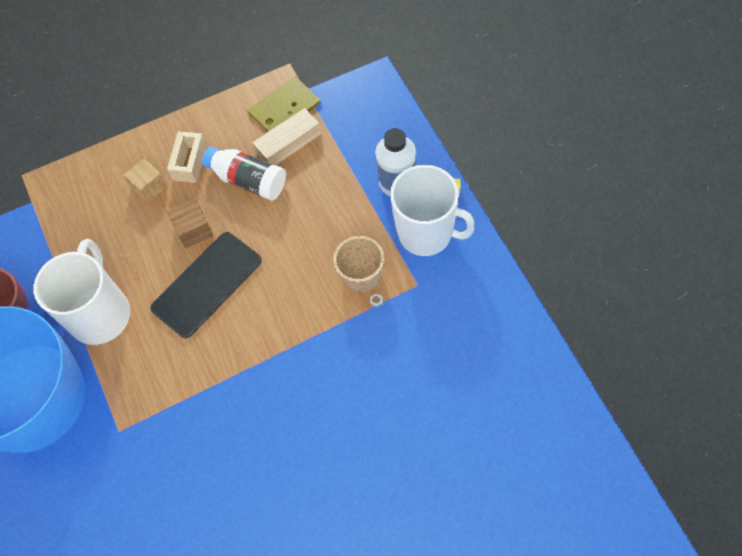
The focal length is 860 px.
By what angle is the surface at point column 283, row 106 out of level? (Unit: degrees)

~2 degrees

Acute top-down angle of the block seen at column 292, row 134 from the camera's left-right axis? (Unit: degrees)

~38 degrees

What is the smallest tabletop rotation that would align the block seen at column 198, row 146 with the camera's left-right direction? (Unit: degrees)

~82 degrees

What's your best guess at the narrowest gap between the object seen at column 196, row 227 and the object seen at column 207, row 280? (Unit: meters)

~0.01 m

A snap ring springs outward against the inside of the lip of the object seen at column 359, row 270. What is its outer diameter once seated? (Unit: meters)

~0.06 m

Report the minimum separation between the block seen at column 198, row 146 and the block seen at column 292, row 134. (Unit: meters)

~0.07 m

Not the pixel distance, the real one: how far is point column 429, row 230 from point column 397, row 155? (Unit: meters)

~0.12 m

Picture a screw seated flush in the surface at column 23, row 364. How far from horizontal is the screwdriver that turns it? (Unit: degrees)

~90 degrees

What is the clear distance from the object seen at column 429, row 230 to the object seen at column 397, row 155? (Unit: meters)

~0.02 m

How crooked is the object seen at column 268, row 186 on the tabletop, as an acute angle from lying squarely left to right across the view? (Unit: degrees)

~26 degrees

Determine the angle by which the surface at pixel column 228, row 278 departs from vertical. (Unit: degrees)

~90 degrees

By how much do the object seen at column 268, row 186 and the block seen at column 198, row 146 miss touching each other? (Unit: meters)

~0.01 m

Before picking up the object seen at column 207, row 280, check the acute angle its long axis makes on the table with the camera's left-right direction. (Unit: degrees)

~50 degrees

